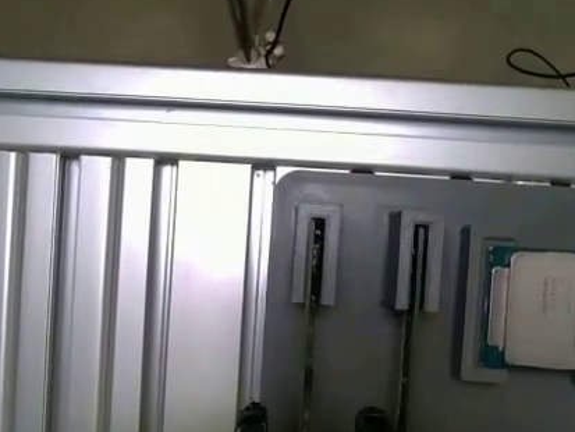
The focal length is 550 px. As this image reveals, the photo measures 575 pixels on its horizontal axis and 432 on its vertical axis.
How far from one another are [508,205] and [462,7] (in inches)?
40.12

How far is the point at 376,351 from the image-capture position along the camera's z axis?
208 mm

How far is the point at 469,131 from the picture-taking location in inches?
8.90

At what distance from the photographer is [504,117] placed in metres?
0.224

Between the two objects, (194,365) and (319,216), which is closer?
(319,216)

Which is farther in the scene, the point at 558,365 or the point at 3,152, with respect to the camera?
the point at 3,152

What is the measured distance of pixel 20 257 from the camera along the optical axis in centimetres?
21.6

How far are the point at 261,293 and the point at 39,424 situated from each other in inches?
4.10

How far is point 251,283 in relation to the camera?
0.715 feet

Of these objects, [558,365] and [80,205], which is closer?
[558,365]

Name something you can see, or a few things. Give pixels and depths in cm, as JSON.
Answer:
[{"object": "ram", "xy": [311, 354], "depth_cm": 20.6}, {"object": "grey tray", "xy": [361, 343], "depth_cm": 20.9}]

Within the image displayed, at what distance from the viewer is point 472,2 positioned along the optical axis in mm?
1117

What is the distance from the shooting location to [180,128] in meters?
0.221

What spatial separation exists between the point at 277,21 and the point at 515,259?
986 millimetres

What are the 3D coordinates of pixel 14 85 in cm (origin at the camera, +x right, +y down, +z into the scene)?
(-10.9, -5.2, 21.9)

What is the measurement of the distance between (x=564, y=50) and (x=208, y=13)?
700 millimetres

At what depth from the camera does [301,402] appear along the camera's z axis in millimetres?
203

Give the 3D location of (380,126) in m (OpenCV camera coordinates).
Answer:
(0.037, -0.035, 0.225)
